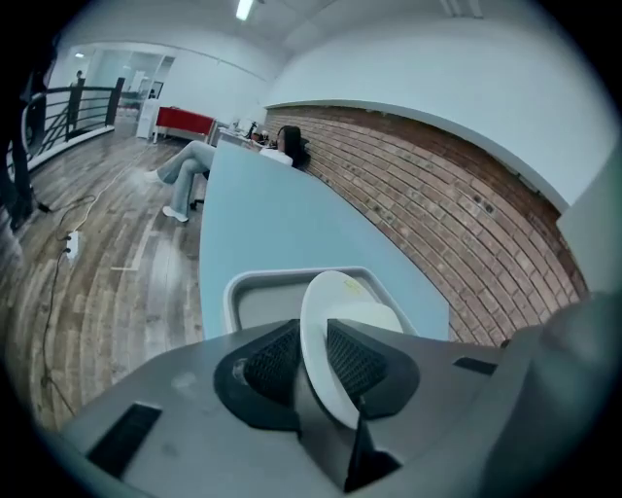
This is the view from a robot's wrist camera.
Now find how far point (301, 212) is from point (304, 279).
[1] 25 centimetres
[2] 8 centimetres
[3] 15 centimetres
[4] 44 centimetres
[1] 25 centimetres
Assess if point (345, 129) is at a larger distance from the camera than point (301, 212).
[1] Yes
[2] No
[1] Yes
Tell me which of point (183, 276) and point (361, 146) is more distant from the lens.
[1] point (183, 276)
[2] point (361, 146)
[2] point (361, 146)
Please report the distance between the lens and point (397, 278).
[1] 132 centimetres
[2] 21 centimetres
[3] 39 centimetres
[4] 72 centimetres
[3] 39 centimetres
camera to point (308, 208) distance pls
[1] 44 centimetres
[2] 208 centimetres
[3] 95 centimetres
[1] 44 centimetres
